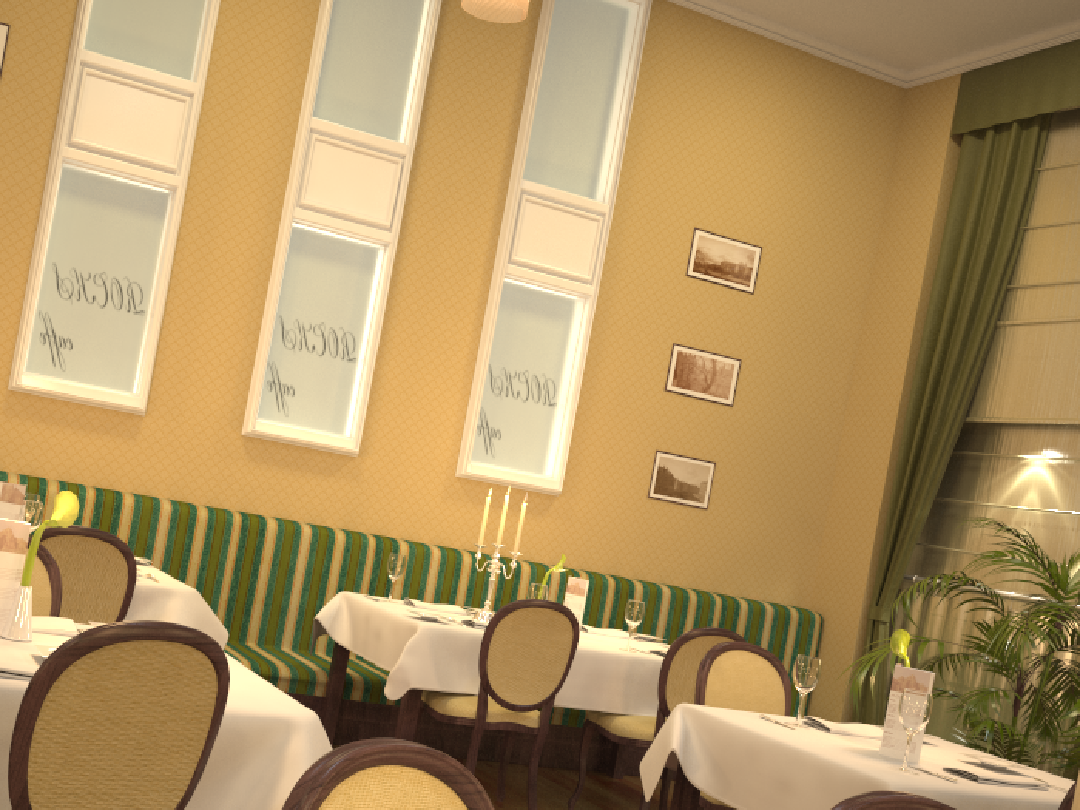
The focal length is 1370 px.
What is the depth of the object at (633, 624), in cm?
623.5
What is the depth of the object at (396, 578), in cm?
652.2
